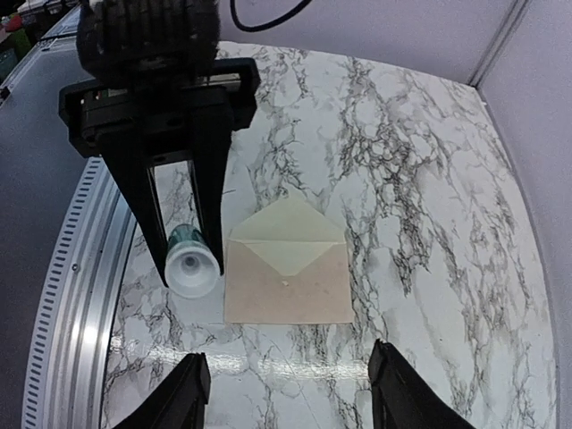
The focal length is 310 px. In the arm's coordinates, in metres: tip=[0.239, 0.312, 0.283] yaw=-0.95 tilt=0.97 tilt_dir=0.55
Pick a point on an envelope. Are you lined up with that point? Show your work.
Envelope: at (287, 255)
Where the gripper would land if lowered straight down: (254, 370)
Offset right in the picture: about 0.041 m
Offset up in the picture: about 0.149 m
Picture right, in the arm's axes = (cos(yaw), sin(yaw)) = (cos(-0.95), sin(-0.95)) = (0.582, -0.813)
Picture up, in the arm's axes = (-sin(yaw), cos(yaw)) = (0.813, 0.582)
Move = offset right * picture right + offset up * picture up = 0.041 * (0.582, -0.813) + 0.149 * (0.813, 0.582) = (0.145, 0.053) m
New position = tip + move = (0.239, 0.312) + (0.145, 0.053) = (0.384, 0.365) m
Length of the move = sqrt(0.145^2 + 0.053^2) = 0.154 m
Lined up (within 0.02 m)? 0.154 >= 0.02, so no
